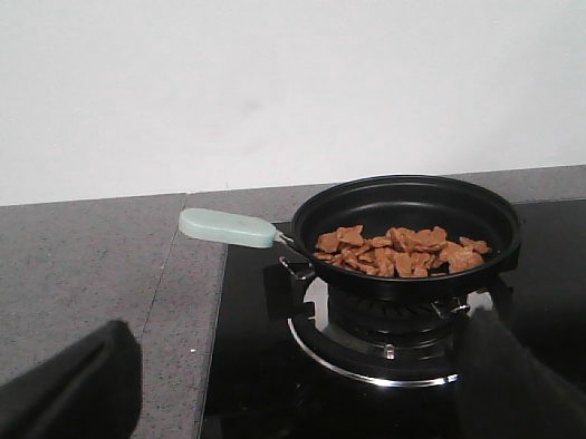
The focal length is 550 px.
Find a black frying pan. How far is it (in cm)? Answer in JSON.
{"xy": [413, 201], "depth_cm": 47.4}
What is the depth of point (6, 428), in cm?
7.1
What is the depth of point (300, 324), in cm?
42.2
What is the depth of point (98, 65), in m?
0.60
